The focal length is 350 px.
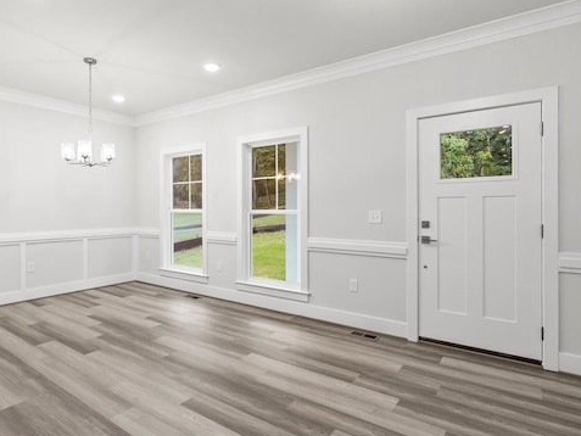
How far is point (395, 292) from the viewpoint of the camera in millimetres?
3446

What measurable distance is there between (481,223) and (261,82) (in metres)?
2.79

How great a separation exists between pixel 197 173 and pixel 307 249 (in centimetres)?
223

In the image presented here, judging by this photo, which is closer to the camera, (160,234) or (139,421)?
(139,421)

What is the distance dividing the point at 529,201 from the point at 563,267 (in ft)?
1.75

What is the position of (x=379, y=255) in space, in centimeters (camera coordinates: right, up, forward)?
(86, -36, 351)

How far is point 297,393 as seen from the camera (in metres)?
2.39

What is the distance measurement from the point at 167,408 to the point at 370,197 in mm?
2502

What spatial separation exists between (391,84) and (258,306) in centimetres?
288

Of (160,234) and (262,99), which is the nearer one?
(262,99)

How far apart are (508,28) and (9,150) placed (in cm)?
556

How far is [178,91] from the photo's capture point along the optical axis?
14.6 ft

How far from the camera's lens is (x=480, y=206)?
120 inches

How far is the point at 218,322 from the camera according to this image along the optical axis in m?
3.78

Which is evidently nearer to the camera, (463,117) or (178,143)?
(463,117)

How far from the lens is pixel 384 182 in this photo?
11.4 feet

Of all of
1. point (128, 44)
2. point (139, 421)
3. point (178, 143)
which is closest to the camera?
point (139, 421)

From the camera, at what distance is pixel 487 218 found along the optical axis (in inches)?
119

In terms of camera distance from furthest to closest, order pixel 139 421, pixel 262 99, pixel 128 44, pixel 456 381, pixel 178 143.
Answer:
pixel 178 143 → pixel 262 99 → pixel 128 44 → pixel 456 381 → pixel 139 421

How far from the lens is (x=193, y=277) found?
16.3 ft

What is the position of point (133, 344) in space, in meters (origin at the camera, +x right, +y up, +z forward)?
(-1.43, -1.14, 3.14)

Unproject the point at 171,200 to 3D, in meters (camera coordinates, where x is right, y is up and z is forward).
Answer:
(-1.90, 0.28, 5.44)

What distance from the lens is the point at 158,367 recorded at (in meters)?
2.71
